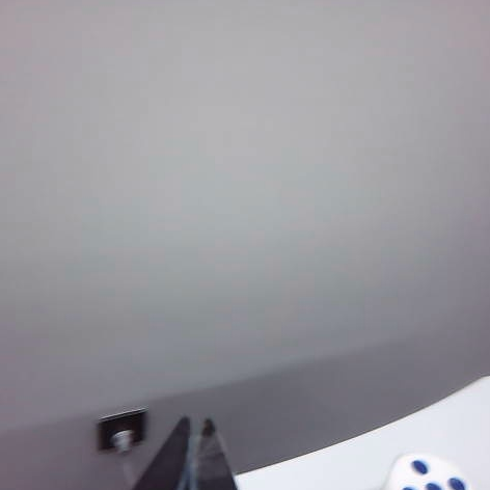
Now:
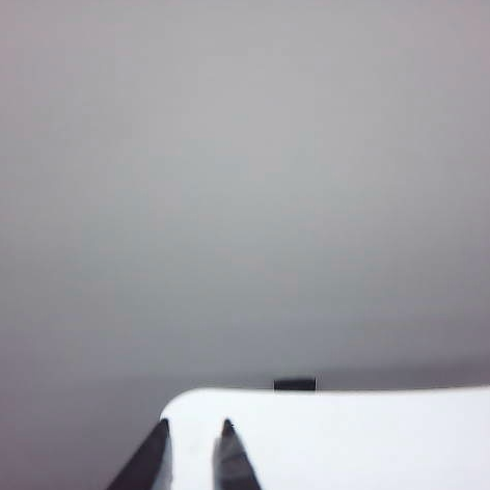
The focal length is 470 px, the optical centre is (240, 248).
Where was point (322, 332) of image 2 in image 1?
[153, 364]
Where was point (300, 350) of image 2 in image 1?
[129, 385]
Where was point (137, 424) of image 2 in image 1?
out of view
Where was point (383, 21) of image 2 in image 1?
[212, 36]
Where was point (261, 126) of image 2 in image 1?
[71, 147]
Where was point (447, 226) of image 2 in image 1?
[276, 249]
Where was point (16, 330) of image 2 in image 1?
out of view
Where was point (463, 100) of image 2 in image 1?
[292, 127]
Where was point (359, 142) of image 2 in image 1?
[189, 168]
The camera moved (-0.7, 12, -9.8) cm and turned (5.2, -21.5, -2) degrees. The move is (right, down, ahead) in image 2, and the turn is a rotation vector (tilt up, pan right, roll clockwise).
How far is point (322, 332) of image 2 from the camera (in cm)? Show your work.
Same point in image 1: (153, 364)
Lens distortion: small
Corrected for the turn = (153, 364) rotated by (-5.2, 21.5, 2) degrees = (327, 411)
Disparity in y = 411 − 332 = 79 px
Pixels from centre = 411 − 248 = 163 px
Depth = (focal length × move down − pixels from centre × move ahead) / disparity = (470 × 12 − 163 × (-9.8)) / 79 = (5640 − (-1597.4)) / 79 = 7237.4 / 79 = 91.6 cm
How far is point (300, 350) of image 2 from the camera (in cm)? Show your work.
Same point in image 1: (129, 385)
Lens distortion: small
Corrected for the turn = (129, 385) rotated by (-5.2, 21.5, 2) degrees = (302, 429)
Disparity in y = 429 − 350 = 79 px
Pixels from centre = 429 − 248 = 181 px
Depth = (focal length × move down − pixels from centre × move ahead) / disparity = (470 × 12 − 181 × (-9.8)) / 79 = (5640 − (-1773.8)) / 79 = 7413.8 / 79 = 93.8 cm
